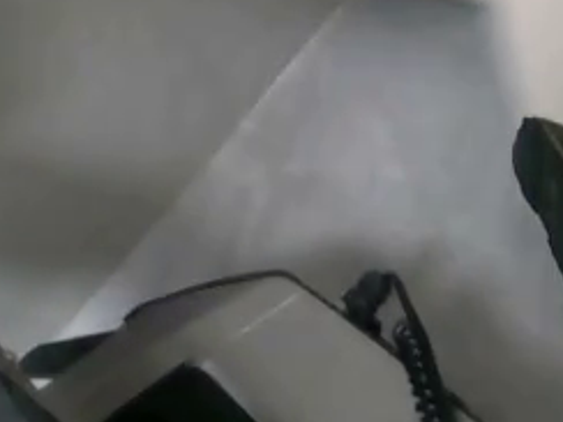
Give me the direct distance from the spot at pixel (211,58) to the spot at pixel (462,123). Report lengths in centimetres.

30.7 centimetres

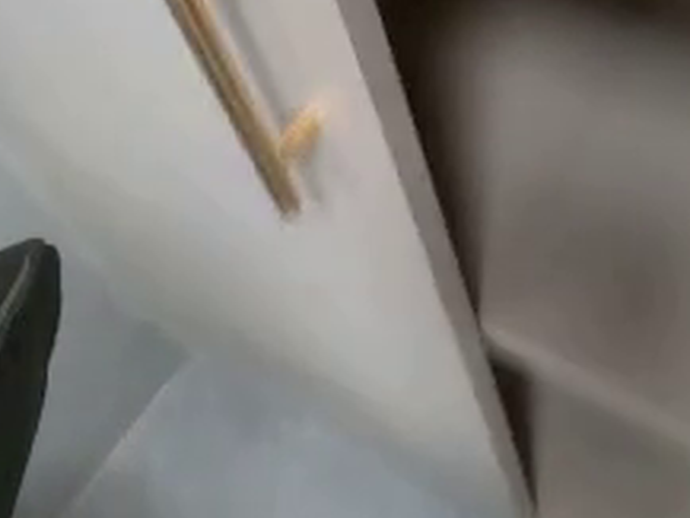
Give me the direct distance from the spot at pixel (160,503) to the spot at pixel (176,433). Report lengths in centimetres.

7.0 centimetres

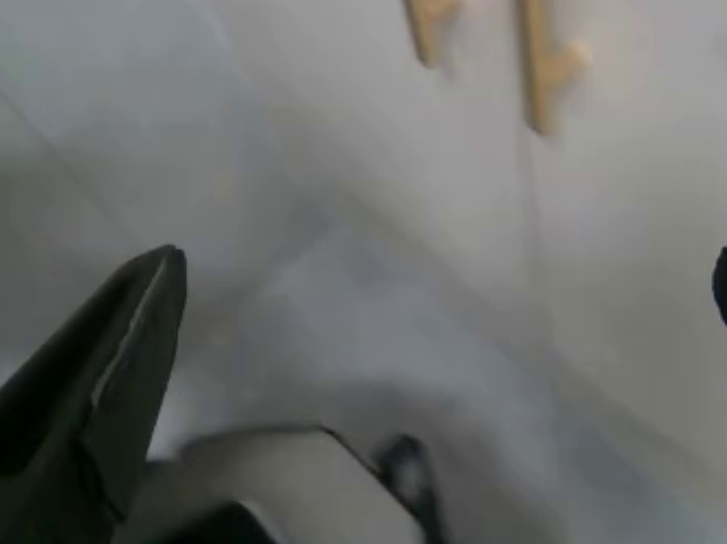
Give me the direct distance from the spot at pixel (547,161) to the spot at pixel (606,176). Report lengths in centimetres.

5.3 centimetres

